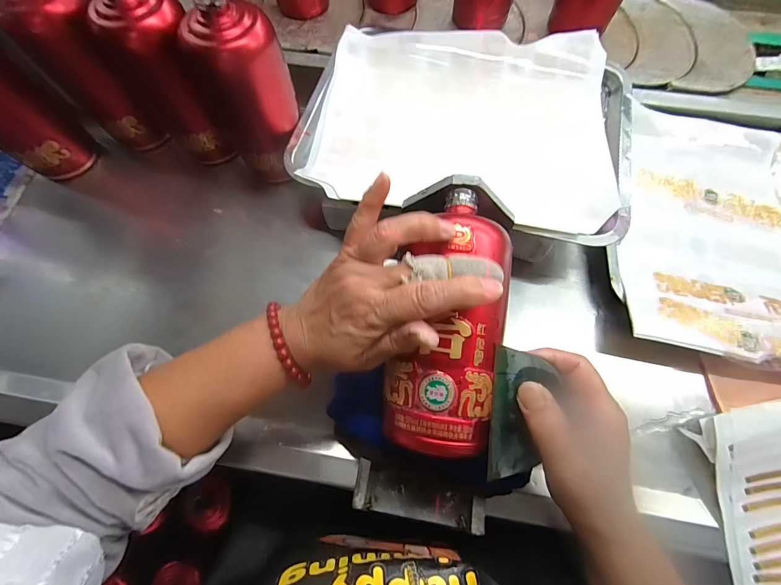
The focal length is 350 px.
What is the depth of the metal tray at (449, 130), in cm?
40.2
